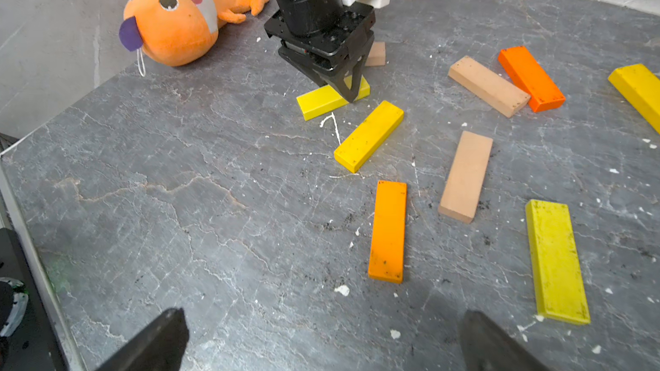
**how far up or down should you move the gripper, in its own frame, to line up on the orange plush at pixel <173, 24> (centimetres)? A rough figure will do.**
7 up

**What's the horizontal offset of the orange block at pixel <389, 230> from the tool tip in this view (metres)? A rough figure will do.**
0.06 to the right

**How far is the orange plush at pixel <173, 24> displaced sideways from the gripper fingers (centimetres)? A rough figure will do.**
21 to the left

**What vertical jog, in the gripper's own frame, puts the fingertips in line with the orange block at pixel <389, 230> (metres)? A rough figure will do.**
0.08 down

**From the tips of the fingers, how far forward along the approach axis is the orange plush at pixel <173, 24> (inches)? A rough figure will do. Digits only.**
14

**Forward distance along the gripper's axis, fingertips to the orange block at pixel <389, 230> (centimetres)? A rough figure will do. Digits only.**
14

